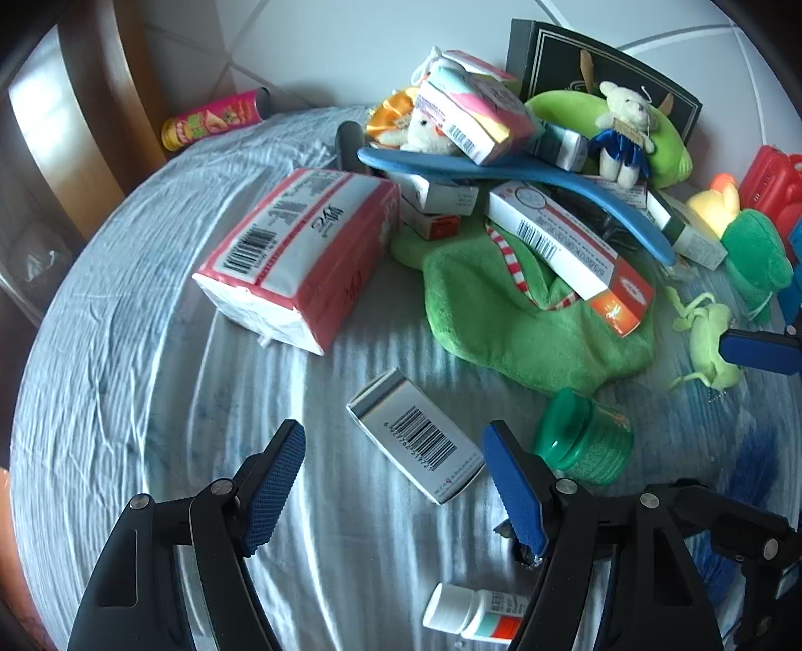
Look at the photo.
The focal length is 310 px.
**Is the list [the green jar, the pink tissue pack] already sorted by image x from largest to smallest, with x growing rightward?**
yes

**Would moving the green jar rightward in the camera view bring it horizontally closer to the pink tissue pack?**
no

